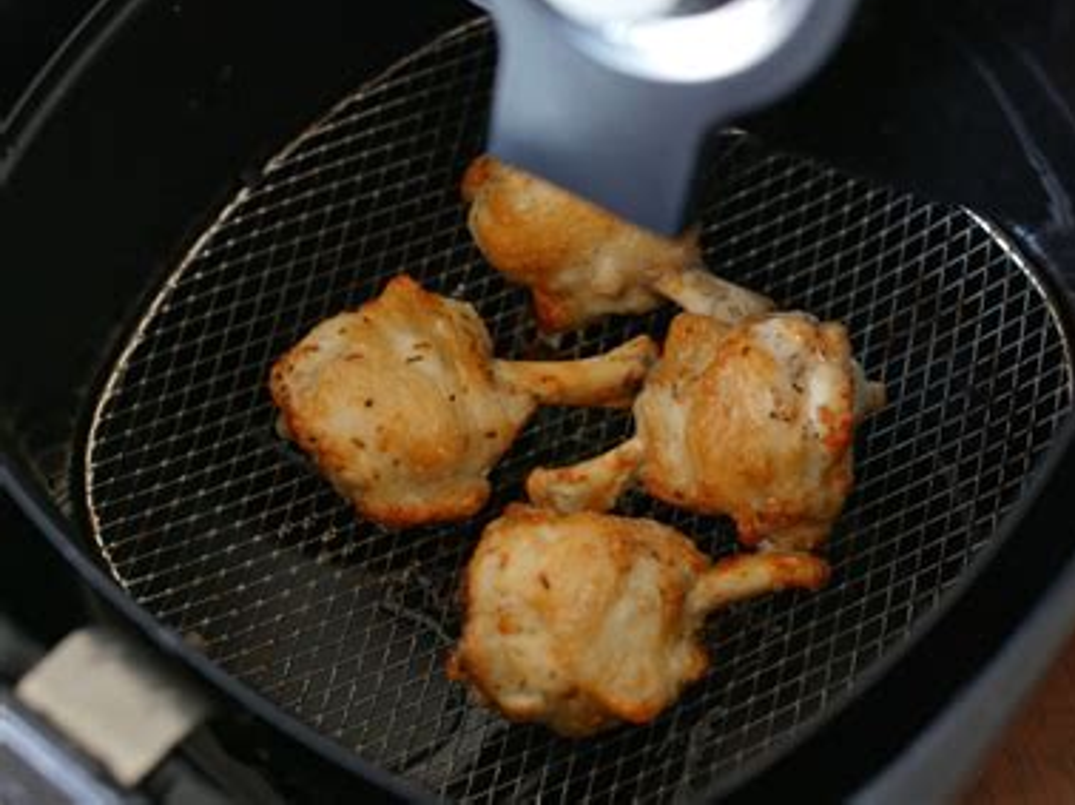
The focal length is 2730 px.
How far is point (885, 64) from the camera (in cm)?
47.3
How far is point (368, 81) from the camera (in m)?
0.640
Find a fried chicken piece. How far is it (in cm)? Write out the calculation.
Position in the image: (425, 402)
Edges: (280, 416), (641, 379)
Size in pixels = √((641 - 280)² + (416 - 379)²) = 363 px
True size ≈ 8.0 cm
Distance = focal length × true size / size in pixels = 2730 × 8.0 / 363 = 60.2 cm
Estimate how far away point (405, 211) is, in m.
0.645
